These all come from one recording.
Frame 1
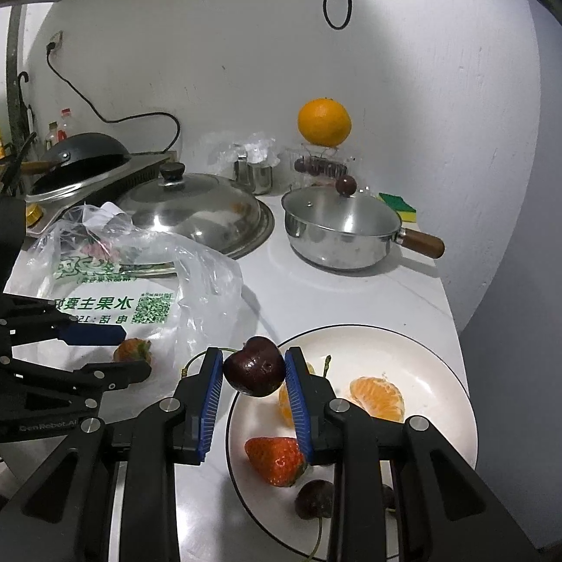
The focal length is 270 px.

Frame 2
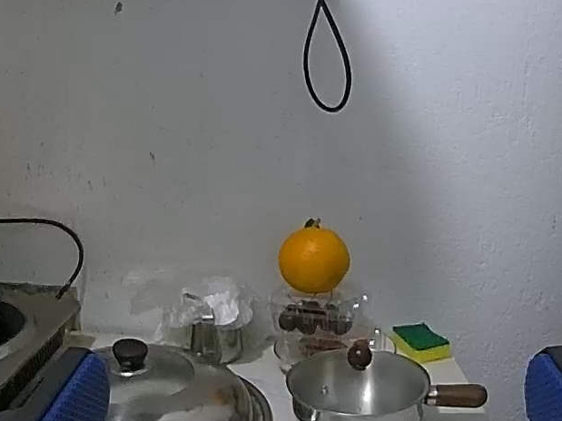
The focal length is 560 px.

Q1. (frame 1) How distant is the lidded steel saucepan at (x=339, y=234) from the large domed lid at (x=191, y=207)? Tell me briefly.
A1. Somewhere around 0.205 meters.

